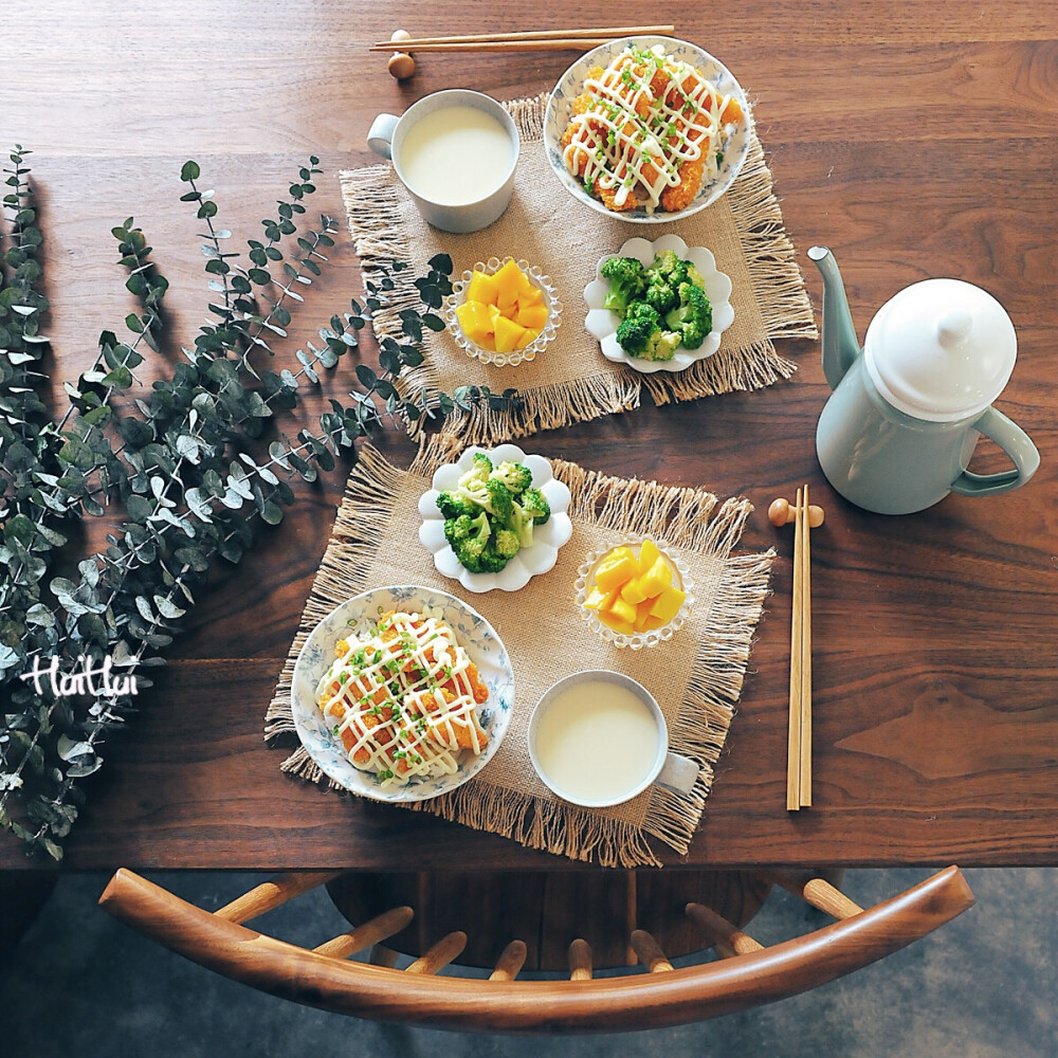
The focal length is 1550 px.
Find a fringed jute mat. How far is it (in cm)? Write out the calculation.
Pixel: (561, 644)
Edges: (328, 547), (730, 716)
Size in the image = √((730 − 328)² + (716 − 547)²) = 436 px
Real size ≈ 31.5 cm
Depth = focal length × real size ÷ size in the image = 1550 × 31.5 ÷ 436 = 112.0 cm
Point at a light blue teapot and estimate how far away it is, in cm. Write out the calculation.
Pixel: (916, 395)
Edges: (906, 289), (927, 505)
Size in the image = √((927 − 906)² + (505 − 289)²) = 217 px
Real size ≈ 14.1 cm
Depth = focal length × real size ÷ size in the image = 1550 × 14.1 ÷ 217 = 100.7 cm
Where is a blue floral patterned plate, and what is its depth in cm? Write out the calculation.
Pixel: (368, 613)
Edges: (294, 725), (506, 649)
Size in the image = √((506 − 294)² + (725 − 649)²) = 225 px
Real size ≈ 15.6 cm
Depth = focal length × real size ÷ size in the image = 1550 × 15.6 ÷ 225 = 107.5 cm
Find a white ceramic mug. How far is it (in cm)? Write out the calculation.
Pixel: (661, 764)
Edges: (536, 703), (693, 781)
Size in the image = √((693 − 536)² + (781 − 703)²) = 175 px
Real size ≈ 12.2 cm
Depth = focal length × real size ÷ size in the image = 1550 × 12.2 ÷ 175 = 108.1 cm
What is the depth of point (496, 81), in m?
1.213
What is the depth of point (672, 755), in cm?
108.0
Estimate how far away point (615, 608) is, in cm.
108.3
